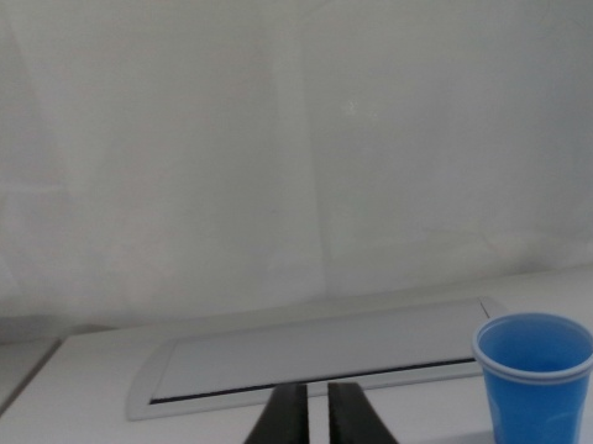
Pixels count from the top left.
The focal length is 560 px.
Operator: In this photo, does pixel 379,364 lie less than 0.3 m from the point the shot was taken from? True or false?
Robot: false
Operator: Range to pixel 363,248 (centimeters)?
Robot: 57 cm
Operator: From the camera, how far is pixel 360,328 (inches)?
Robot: 21 in
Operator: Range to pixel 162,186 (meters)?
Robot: 0.56 m
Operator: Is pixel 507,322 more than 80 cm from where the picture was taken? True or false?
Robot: false
